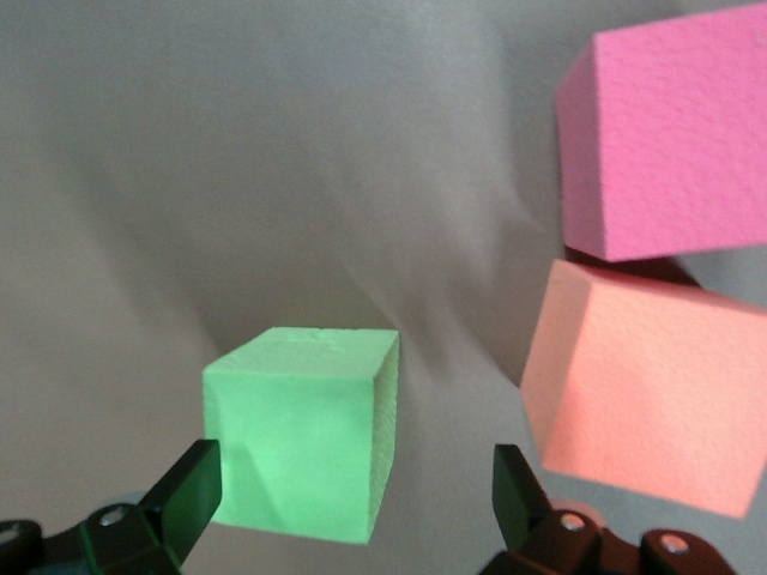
(1) how far is the green block at (306, 433) off the gripper centerline, left or right, in millimetres?
Solution: Left 16 millimeters
(2) The green block at (306, 433) relative to the end effector axis, up/down, as seen from the wrist camera, in millimetres?
Solution: Up 18 millimeters
